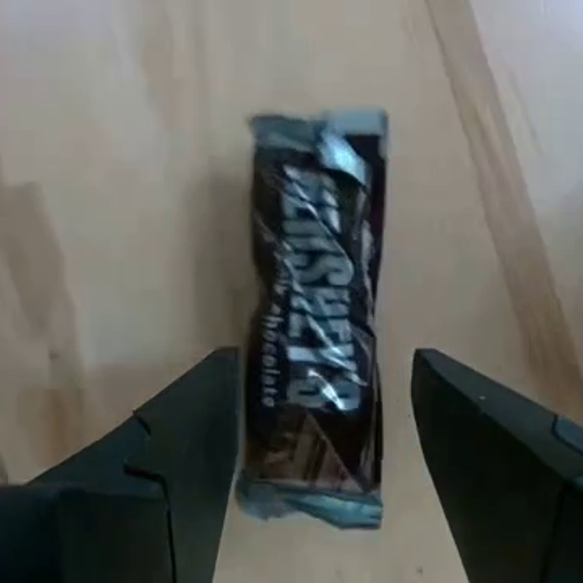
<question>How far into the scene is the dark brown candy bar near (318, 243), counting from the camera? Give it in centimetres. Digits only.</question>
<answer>10.4</answer>
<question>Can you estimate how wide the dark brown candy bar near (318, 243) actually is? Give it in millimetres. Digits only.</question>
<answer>24</answer>
